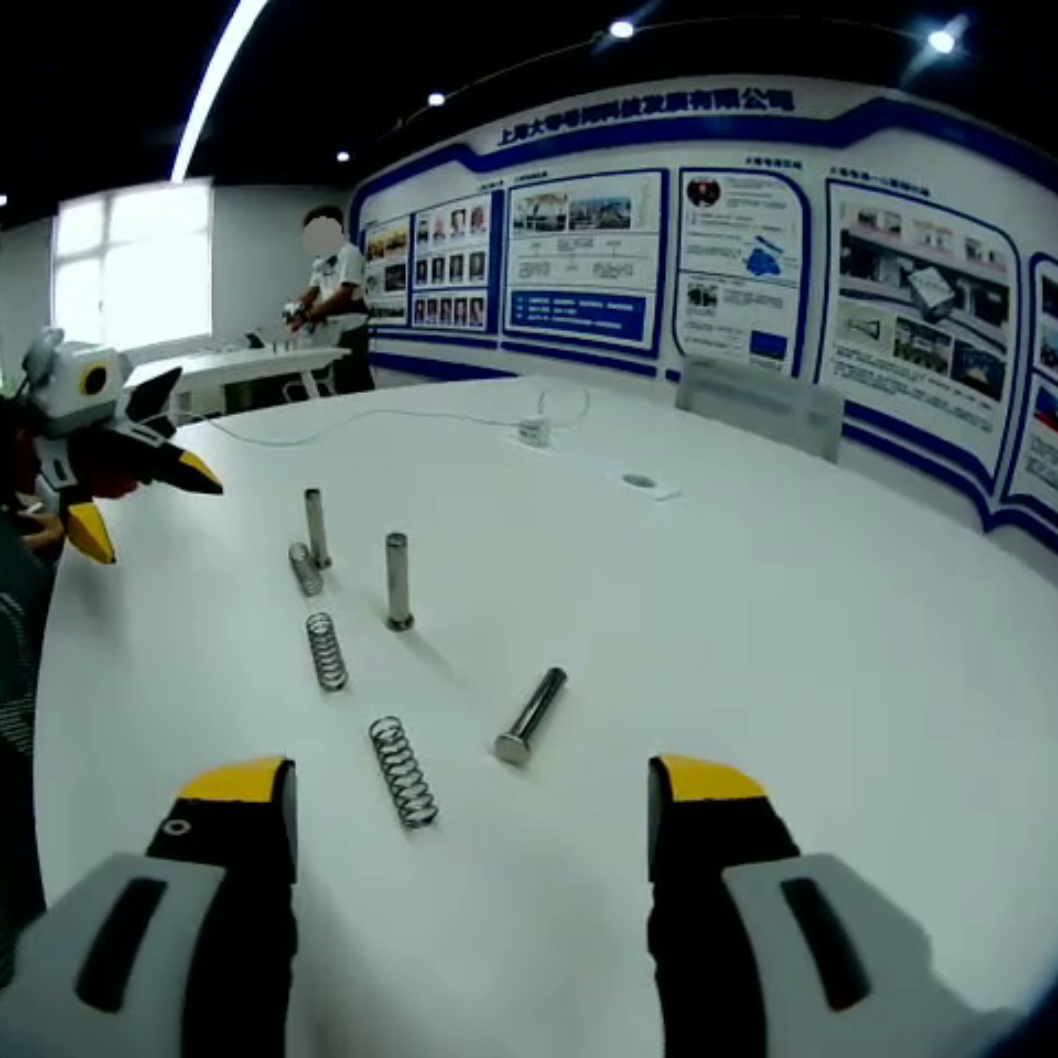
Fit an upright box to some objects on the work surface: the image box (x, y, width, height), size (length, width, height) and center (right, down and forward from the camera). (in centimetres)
1. silver metal pin: [494, 666, 72, 99], [5.5, 1.4, 1.6], [0.5, 8.7, 20.5] cm

